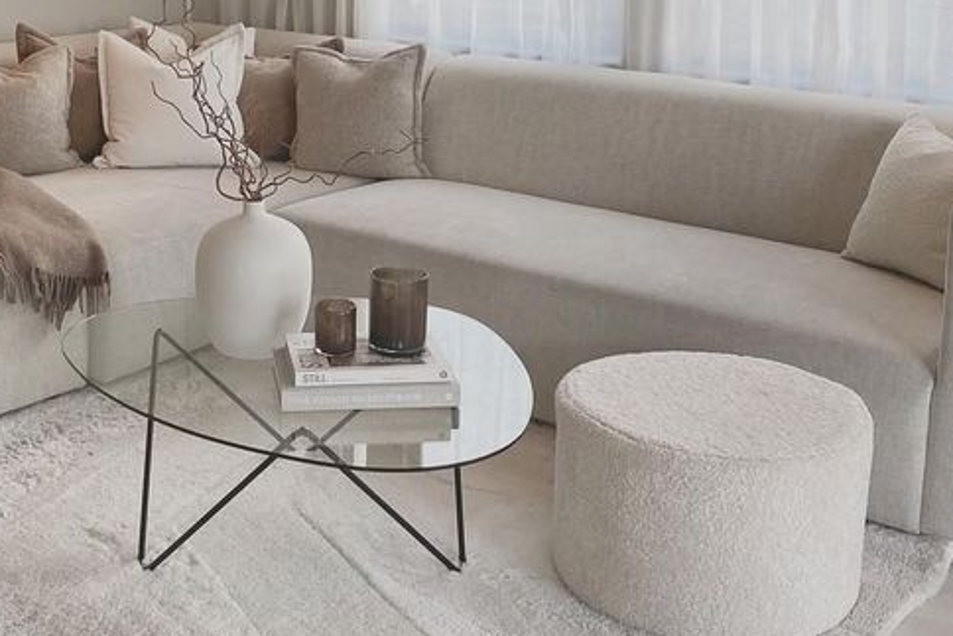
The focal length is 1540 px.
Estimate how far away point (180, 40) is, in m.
4.500
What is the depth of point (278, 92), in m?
4.473
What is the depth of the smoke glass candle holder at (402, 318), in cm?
266.6
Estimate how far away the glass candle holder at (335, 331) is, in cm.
265.4
